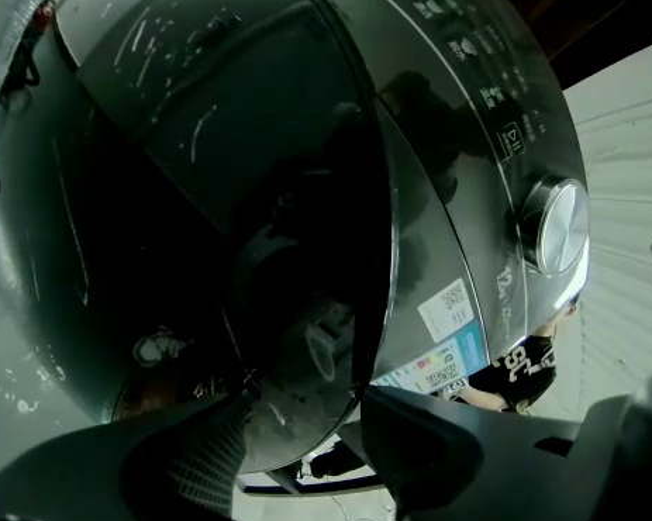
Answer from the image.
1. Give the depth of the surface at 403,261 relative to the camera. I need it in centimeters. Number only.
11.2
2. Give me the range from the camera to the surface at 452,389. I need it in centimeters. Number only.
61.5
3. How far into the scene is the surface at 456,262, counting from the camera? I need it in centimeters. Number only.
11.4
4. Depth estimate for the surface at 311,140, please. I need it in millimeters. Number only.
89
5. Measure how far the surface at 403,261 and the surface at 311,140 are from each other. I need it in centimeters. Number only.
7.4
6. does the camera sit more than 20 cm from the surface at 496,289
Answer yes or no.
No.
